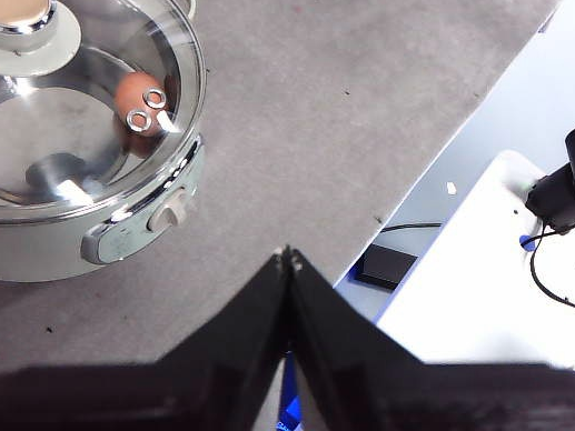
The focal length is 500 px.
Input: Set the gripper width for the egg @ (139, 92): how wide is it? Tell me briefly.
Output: My estimate is 36mm.
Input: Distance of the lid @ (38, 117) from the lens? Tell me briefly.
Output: Depth: 462mm.
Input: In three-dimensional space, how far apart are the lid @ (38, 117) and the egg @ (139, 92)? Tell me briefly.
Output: ~152mm
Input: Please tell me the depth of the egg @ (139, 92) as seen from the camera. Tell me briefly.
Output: Its depth is about 369mm.
